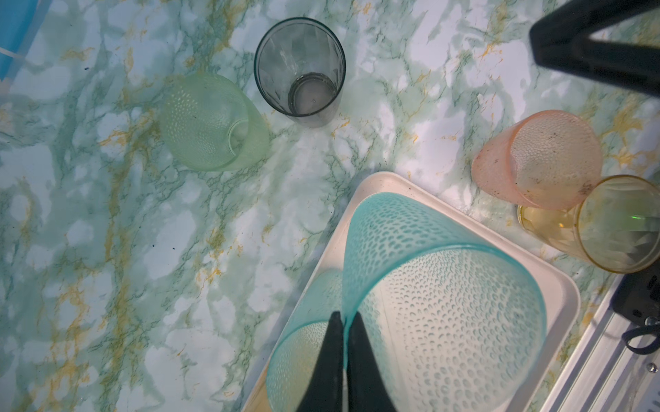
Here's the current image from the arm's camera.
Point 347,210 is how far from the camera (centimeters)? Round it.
26 cm
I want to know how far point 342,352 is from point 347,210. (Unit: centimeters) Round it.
19 cm
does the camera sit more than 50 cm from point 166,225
nope
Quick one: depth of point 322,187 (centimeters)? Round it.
26 cm
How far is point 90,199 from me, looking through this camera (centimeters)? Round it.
27 cm
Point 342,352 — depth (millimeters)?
70 mm
